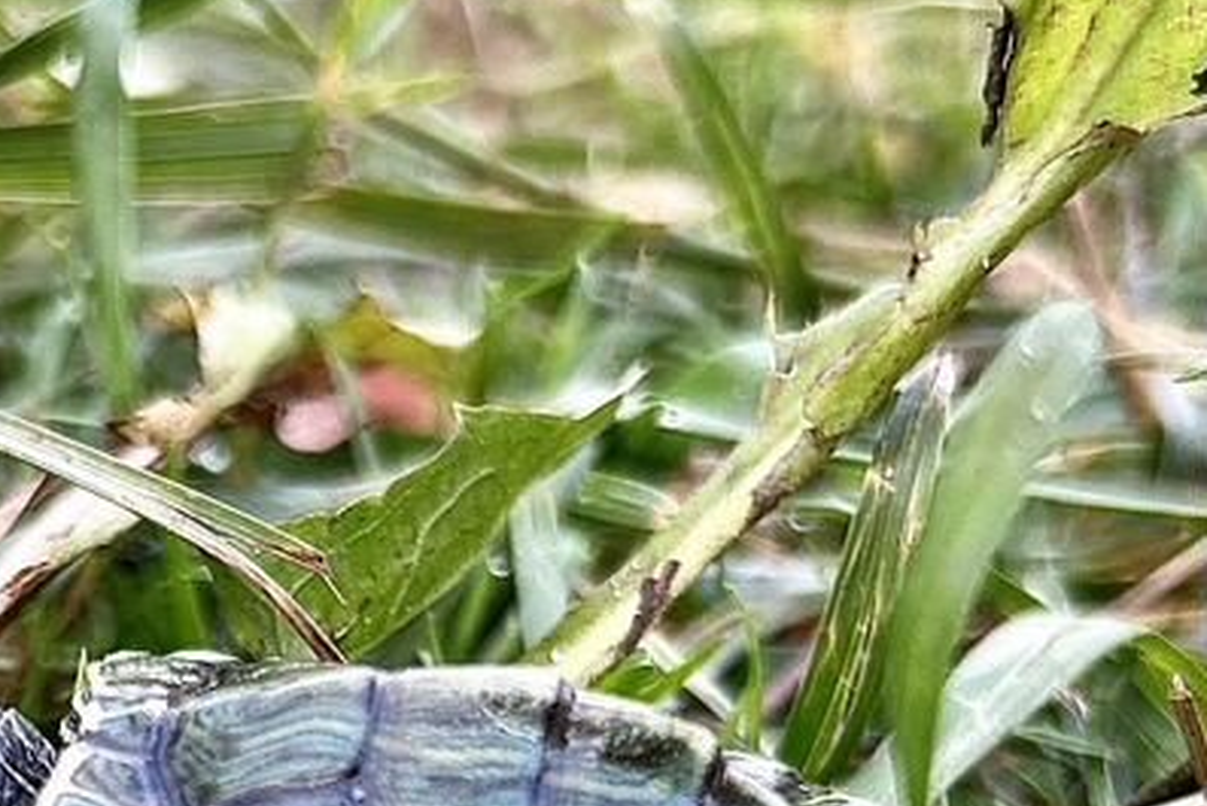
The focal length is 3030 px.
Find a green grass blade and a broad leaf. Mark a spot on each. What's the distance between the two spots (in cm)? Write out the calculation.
Green grass blade: at (16, 56), depth ≈ 22.3 cm
Broad leaf: at (430, 524), depth ≈ 21.0 cm
Gap in the image plane ≈ 4.6 cm
Depth gap = 22.3 − 21.0 = 1.3 cm
Total distance = √(gap in the image plane² + depth gap²) = √(4.6² + 1.3²) = 4.8 cm
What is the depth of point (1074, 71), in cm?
21.0
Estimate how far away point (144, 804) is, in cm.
19.5
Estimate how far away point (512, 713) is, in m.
0.192
